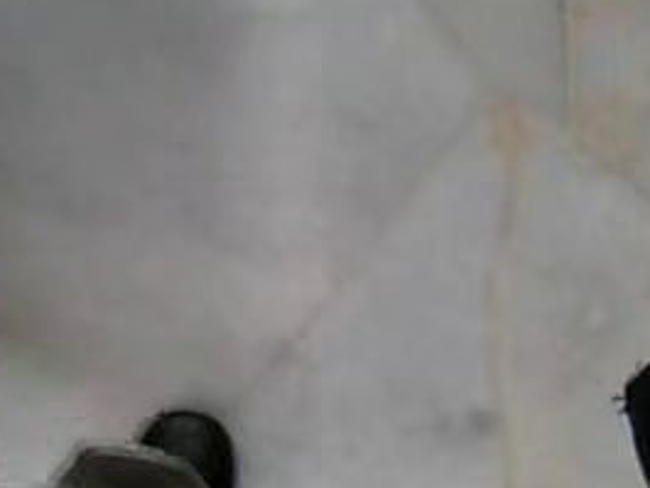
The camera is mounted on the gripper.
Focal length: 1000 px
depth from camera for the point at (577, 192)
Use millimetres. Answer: It's 637mm away.
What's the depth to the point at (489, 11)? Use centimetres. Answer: Estimated at 63.2cm.
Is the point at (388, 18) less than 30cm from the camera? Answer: no
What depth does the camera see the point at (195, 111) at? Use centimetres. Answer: Its depth is about 61.5cm.
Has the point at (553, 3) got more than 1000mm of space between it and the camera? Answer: no
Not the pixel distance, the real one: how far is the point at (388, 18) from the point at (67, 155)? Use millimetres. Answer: Around 216mm.
